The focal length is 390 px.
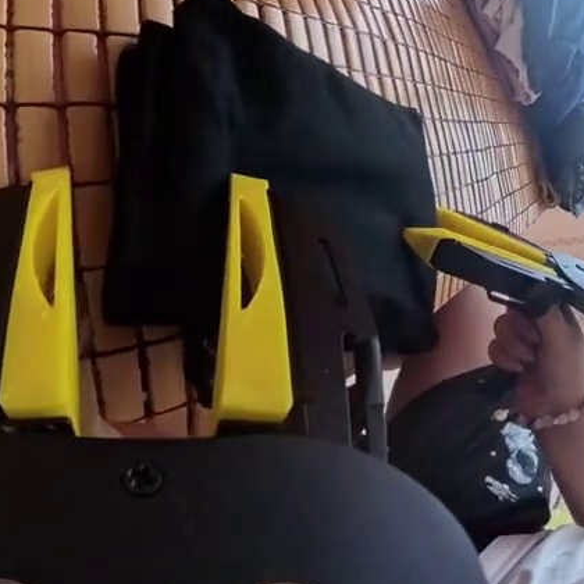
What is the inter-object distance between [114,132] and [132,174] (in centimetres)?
3.0

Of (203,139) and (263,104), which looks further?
(263,104)

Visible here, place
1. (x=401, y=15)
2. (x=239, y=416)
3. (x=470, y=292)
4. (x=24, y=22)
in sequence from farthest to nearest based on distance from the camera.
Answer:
1. (x=470, y=292)
2. (x=401, y=15)
3. (x=24, y=22)
4. (x=239, y=416)

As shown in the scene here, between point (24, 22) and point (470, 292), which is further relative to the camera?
point (470, 292)

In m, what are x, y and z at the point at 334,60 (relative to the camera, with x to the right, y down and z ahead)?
(0.042, -0.172, 0.272)

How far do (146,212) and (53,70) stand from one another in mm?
79

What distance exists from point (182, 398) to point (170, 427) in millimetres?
17

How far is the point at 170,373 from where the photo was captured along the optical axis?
187 millimetres

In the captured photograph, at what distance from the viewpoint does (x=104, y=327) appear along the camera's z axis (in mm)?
160

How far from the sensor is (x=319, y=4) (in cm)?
26.0

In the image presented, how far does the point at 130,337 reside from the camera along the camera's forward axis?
0.555ft

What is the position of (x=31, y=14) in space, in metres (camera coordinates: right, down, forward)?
(-0.110, -0.119, 0.113)

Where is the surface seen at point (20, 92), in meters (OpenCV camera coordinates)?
(-0.110, -0.079, 0.118)

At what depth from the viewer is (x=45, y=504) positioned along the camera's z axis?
0.149 ft

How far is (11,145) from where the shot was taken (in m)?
0.120

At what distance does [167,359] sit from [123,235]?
0.228ft

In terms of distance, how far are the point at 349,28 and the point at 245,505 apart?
1.134ft

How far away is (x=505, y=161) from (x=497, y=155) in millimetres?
46

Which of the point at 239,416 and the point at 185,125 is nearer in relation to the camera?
the point at 239,416

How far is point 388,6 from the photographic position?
343 millimetres

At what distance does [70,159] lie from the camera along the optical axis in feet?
0.456

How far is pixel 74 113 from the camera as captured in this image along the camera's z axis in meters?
0.137

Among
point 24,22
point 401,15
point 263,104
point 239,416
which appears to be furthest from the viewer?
point 401,15
